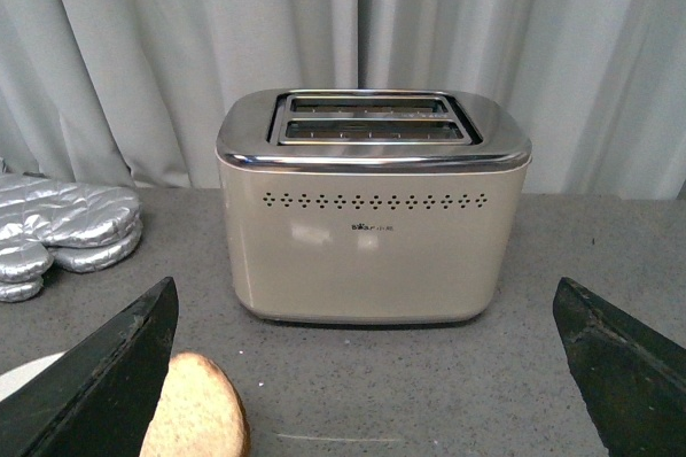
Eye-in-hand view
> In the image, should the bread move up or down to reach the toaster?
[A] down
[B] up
[B] up
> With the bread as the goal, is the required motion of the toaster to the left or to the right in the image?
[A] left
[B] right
[A] left
